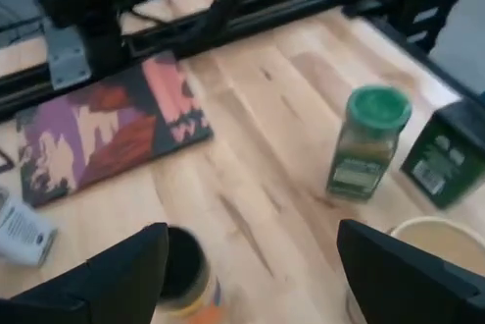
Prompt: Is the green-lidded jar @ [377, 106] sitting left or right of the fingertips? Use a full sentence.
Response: Relative to my fingers, the green-lidded jar @ [377, 106] is on my right.

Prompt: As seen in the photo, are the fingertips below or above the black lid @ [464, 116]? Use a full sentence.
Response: The fingertips appear below the black lid @ [464, 116] in the photo.

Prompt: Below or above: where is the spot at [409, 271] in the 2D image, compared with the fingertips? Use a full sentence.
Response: The spot at [409, 271] appears below the fingertips in the 2D image.

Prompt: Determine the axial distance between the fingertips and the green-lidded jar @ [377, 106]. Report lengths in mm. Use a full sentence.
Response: Along the gripper's pointing direction, the green-lidded jar @ [377, 106] lies ahead of the fingertips by 137mm.

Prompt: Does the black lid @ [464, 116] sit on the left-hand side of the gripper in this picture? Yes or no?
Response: no

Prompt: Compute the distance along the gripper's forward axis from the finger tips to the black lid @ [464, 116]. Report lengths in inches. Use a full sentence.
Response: Depth-wise, along the approach, the black lid @ [464, 116] lies in front of the fingers by 6.0in.

